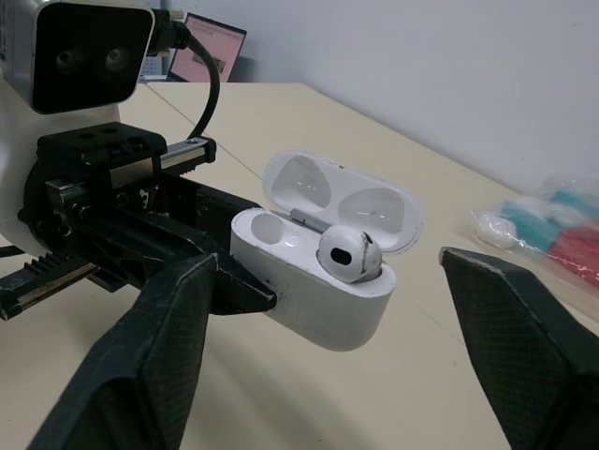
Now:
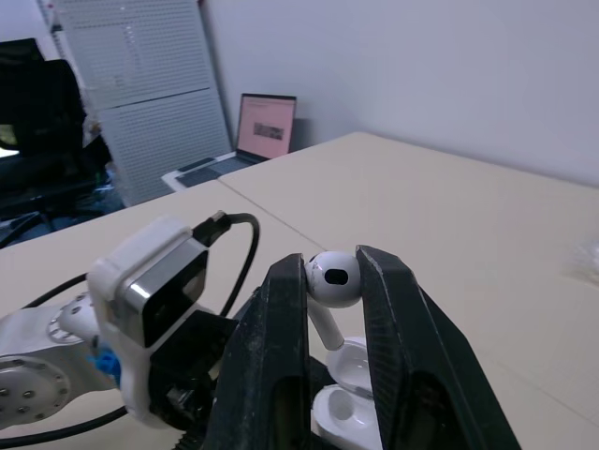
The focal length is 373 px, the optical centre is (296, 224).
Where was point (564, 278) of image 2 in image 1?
[453, 236]
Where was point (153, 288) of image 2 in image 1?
moved
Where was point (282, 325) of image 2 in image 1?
on the gripper
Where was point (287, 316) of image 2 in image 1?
on the gripper
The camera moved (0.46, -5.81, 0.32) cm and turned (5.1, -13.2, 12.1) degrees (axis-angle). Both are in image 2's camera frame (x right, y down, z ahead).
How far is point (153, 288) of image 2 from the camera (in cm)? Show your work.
Same point in image 1: it moved, so can't triangulate
Depth by eye ≈ 16.3 cm
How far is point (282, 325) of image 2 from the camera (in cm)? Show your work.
Same point in image 1: it moves with the camera, so can't triangulate
Depth by eye ≈ 6.7 cm
